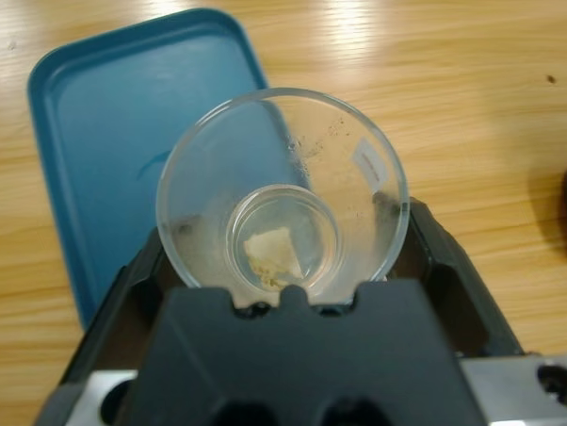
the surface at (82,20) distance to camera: 23.7 centimetres
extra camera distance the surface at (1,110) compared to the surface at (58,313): 3.3 centimetres
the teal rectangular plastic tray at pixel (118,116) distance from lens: 21.6 centimetres
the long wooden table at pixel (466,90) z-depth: 24.0 centimetres
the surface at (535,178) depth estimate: 22.3 centimetres
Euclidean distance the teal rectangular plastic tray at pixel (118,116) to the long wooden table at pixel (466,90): 28.2 centimetres
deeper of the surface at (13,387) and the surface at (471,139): the surface at (471,139)
